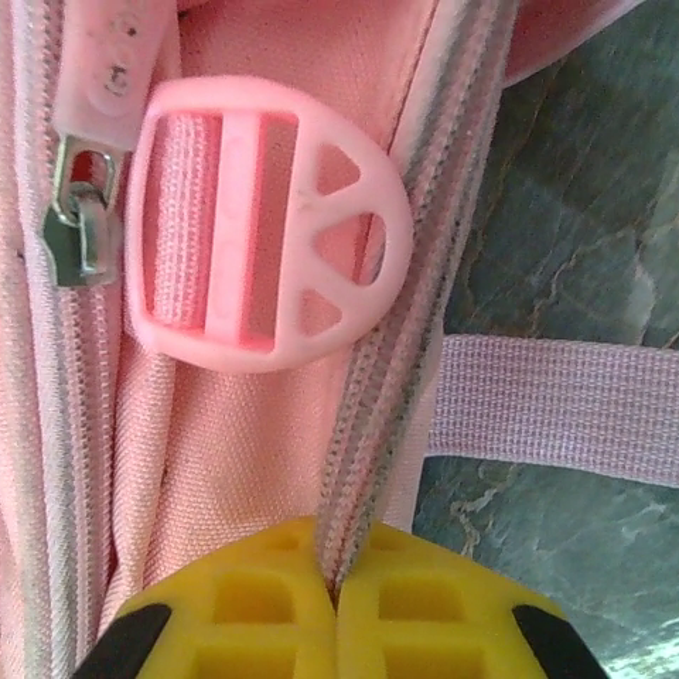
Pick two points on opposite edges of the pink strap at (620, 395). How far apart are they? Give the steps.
Actual span ≈ 2.8 cm
Edge pixels: (608, 474), (628, 346)
Apparent span = √((628 - 608)² + (474 - 346)²) = 130 px
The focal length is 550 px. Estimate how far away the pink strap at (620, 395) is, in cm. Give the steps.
Distance from the camera = focal length · actual span / apparent span = 550 · 2.8 / 130 = 11.8 cm
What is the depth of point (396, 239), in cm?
6.7
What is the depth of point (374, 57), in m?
0.08
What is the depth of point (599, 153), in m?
0.11
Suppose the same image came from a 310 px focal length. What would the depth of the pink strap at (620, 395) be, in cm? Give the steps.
Distance from the camera = focal length · actual span / apparent span = 310 · 2.8 / 130 = 6.7 cm
